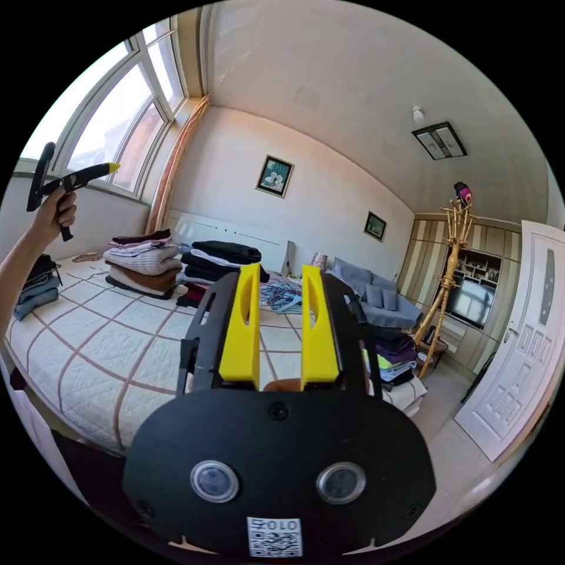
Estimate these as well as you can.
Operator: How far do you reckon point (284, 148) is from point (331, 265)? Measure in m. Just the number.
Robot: 2.07
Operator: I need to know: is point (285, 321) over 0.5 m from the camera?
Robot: yes
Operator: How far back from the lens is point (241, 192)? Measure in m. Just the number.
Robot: 2.08
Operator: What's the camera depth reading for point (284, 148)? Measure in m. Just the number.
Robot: 2.01
